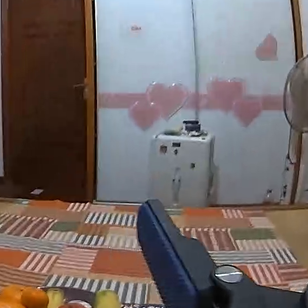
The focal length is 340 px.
**Question:** Which of these is closer to the viewer: the spot at pixel <57, 190> or the spot at pixel <171, 46>?
**Answer:** The spot at pixel <171, 46>, it seems.

**Question:** which one closer to camera, the spot at pixel <63, 141> or the spot at pixel <37, 294>?
**Answer:** the spot at pixel <37, 294>

**Question:** Depth to the spot at pixel <51, 20>, please.
**Answer:** 279 centimeters from the camera.

**Question:** Which is closer to where the photo was taken from, the spot at pixel <116, 289> or the spot at pixel <193, 5>?
**Answer:** The spot at pixel <116, 289> is in front.

